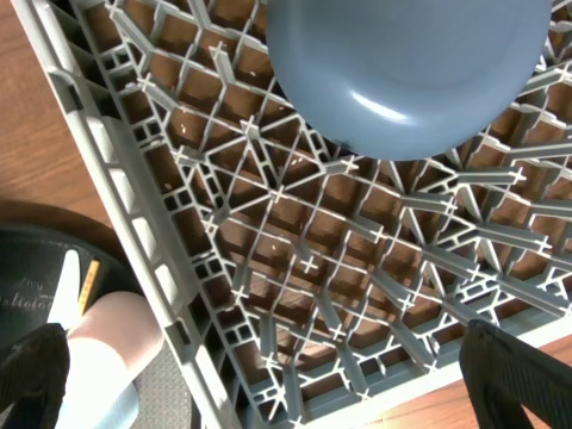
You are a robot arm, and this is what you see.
The camera sees point 11,91 at a depth of 34 cm.
Point 375,99 appears at a camera distance of 25 cm.
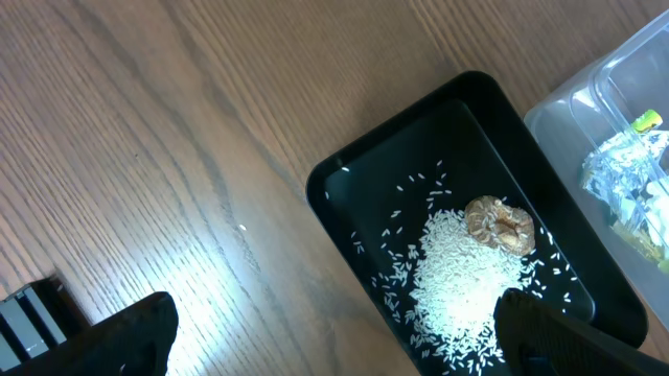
The camera sees point 529,114 at a depth of 32 cm.
Point 597,260 appears at a camera distance of 29 cm.
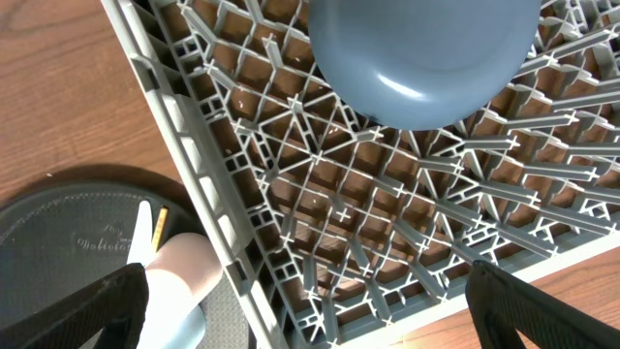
The camera sees point 335,54 at a depth of 26 cm.
Point 289,223 appears at a camera distance of 35 cm.
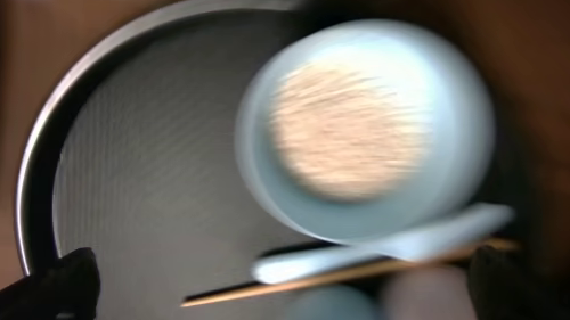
The camera sees point 97,166 at a depth of 26 cm.
Point 425,32 appears at a camera distance of 22 cm.
